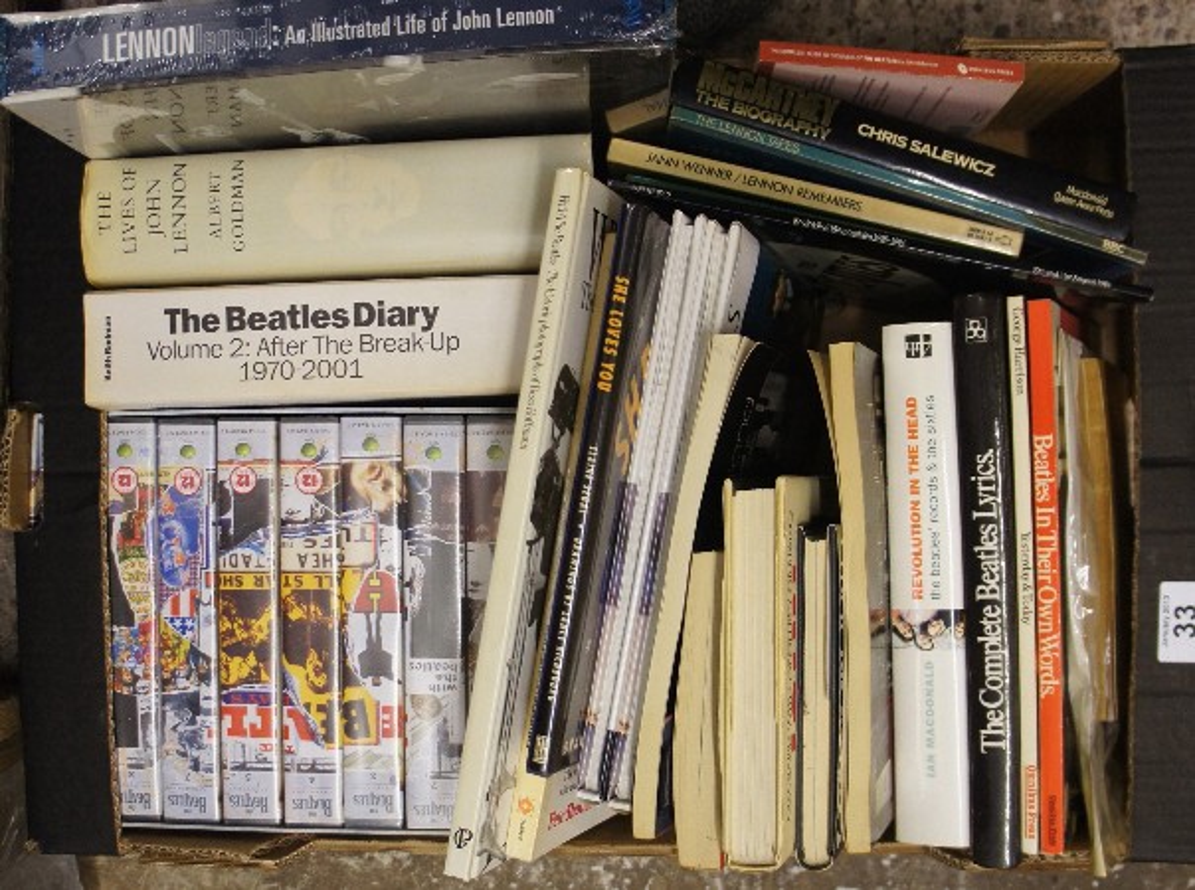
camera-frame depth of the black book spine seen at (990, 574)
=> The black book spine seen at (990, 574) sits 761 mm from the camera.
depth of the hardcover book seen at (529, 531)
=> The hardcover book seen at (529, 531) sits 744 mm from the camera.
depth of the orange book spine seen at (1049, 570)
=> The orange book spine seen at (1049, 570) sits 765 mm from the camera.
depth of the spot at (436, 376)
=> The spot at (436, 376) sits 800 mm from the camera.
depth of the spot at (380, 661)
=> The spot at (380, 661) sits 823 mm from the camera.
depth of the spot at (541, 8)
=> The spot at (541, 8) sits 727 mm from the camera.
